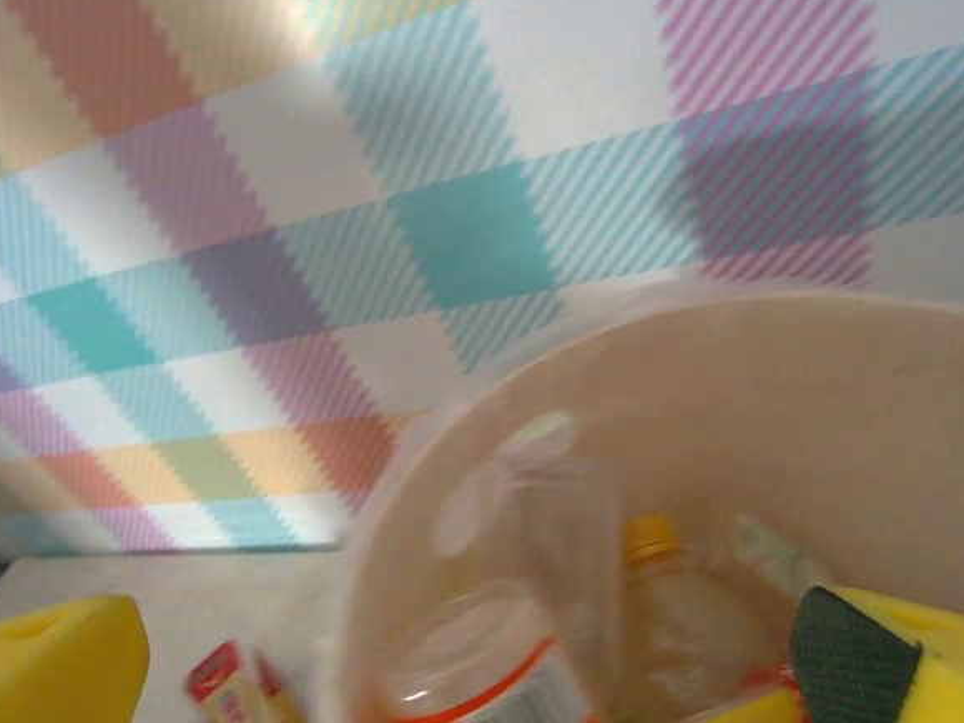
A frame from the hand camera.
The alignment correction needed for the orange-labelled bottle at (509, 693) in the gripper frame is 12 mm to the right and 89 mm down.
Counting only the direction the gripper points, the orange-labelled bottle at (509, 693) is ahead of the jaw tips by 59 mm.
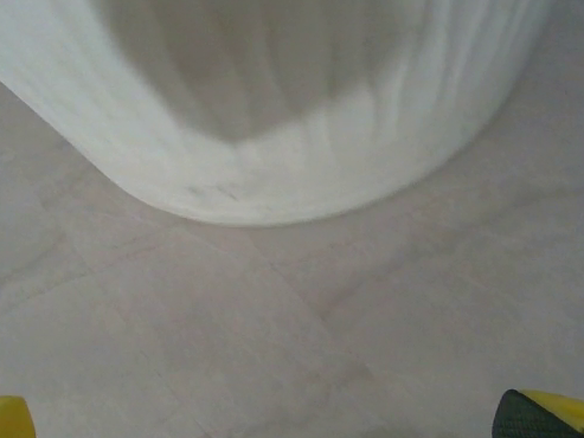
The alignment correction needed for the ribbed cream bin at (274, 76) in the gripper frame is 2 mm to the right and 60 mm up.
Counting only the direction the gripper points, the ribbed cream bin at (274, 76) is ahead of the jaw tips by 41 mm.
